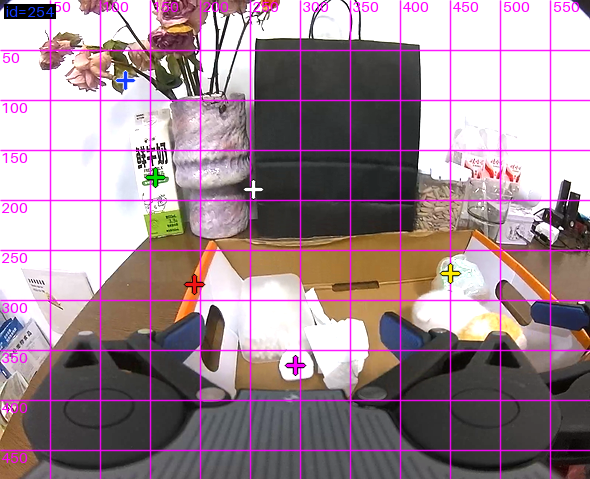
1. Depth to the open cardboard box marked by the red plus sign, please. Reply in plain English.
Close to 21.9 cm.
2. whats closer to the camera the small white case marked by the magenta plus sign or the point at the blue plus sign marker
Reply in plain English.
Pretty sure it's the small white case marked by the magenta plus sign.
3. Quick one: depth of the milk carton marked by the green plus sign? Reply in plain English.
Maybe 43.2 cm.
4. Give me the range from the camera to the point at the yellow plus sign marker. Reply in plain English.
25.3 cm or so.
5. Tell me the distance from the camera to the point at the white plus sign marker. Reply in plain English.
Approximately 47.6 cm.
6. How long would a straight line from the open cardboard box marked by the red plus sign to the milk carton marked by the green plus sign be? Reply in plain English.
It's about 30.7 cm.
